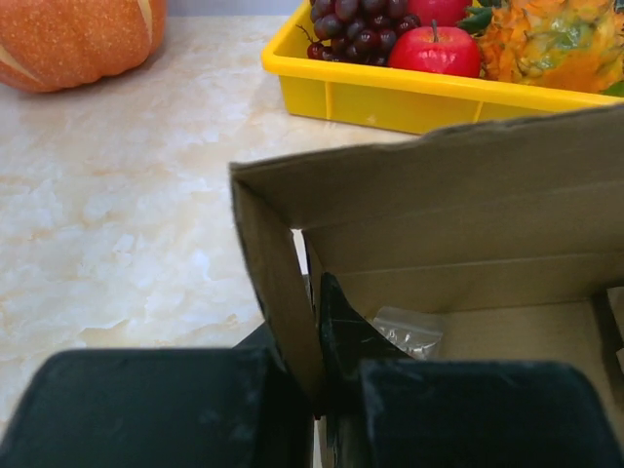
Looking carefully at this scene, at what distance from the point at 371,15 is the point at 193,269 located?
0.854ft

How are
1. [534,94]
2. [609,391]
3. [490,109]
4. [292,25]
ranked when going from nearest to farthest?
[609,391] → [534,94] → [490,109] → [292,25]

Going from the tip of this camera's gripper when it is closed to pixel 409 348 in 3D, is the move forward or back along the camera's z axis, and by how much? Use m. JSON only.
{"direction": "forward", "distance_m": 0.051}

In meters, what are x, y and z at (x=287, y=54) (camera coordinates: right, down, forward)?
(-0.027, -0.164, 0.344)

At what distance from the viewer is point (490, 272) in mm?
165

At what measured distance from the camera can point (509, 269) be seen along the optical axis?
0.535 ft

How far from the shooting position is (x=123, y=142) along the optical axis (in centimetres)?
36.0

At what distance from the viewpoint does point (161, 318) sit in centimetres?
24.7

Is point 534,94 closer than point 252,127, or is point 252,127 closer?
point 534,94

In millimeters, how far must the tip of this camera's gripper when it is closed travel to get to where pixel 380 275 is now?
30

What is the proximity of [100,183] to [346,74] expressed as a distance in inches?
8.98

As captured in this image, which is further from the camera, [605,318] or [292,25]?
[292,25]

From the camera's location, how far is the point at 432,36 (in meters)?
0.309

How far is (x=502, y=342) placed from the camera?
200mm

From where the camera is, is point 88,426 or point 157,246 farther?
point 157,246

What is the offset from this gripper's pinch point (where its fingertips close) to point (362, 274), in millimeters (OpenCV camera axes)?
(18, -2, 13)

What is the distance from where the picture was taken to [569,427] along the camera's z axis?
0.097 ft

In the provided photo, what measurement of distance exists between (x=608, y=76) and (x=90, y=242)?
0.405m

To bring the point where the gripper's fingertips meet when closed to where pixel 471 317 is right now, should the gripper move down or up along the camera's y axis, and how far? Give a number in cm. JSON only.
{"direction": "down", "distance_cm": 2.5}

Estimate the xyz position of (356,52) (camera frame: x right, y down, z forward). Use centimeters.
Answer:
(3.5, -16.2, 33.6)

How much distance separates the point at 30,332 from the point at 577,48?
414 mm

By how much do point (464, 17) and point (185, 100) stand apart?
0.984 ft

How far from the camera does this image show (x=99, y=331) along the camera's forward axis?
0.799ft

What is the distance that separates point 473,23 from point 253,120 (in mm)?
234

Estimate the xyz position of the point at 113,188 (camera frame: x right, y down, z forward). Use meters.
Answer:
(-0.174, -0.039, 0.323)

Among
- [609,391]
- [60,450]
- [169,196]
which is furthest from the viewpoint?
[169,196]

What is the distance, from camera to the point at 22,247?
11.41 inches
